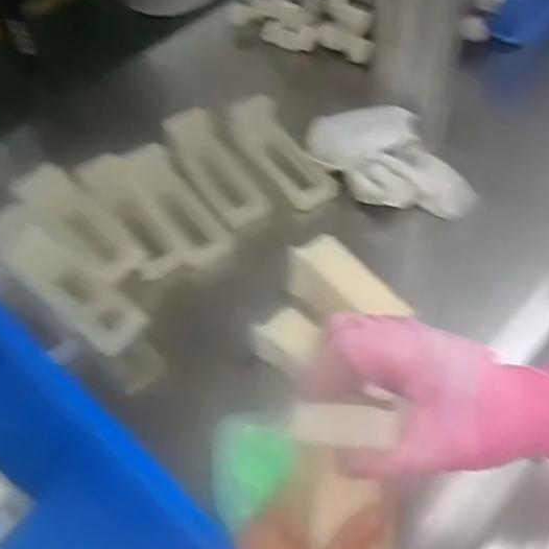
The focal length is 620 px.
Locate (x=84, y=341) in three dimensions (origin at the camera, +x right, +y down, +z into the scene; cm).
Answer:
(-18.8, 6.6, 61.6)

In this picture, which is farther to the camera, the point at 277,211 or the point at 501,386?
the point at 277,211

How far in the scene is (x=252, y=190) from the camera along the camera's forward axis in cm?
74.6

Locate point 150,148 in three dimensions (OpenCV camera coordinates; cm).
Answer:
(-14.7, -15.0, 74.4)

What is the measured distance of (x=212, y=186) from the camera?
0.766 meters

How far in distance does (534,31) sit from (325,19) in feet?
1.006

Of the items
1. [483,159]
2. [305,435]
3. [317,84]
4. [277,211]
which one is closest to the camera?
[305,435]

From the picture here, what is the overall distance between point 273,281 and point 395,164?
0.194 meters

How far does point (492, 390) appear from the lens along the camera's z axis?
0.309 m

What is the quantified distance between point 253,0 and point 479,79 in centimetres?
37.1

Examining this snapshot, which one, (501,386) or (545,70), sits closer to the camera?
(501,386)

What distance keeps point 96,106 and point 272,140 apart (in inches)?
33.82

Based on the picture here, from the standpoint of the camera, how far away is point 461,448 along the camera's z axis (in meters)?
0.301

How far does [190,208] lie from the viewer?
0.733 m

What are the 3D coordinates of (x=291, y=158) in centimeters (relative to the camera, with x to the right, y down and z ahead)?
(2.1, -14.5, 77.8)

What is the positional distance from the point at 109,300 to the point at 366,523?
0.406 meters

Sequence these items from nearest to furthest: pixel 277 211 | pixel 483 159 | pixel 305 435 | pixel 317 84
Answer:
pixel 305 435 < pixel 277 211 < pixel 317 84 < pixel 483 159

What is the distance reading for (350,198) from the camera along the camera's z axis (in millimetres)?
744

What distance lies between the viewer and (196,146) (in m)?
0.772

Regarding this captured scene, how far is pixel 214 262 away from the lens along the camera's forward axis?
0.726 metres

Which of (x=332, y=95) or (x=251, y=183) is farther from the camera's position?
(x=332, y=95)

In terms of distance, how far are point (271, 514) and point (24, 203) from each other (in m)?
0.519

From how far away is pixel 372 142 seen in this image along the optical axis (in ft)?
2.344
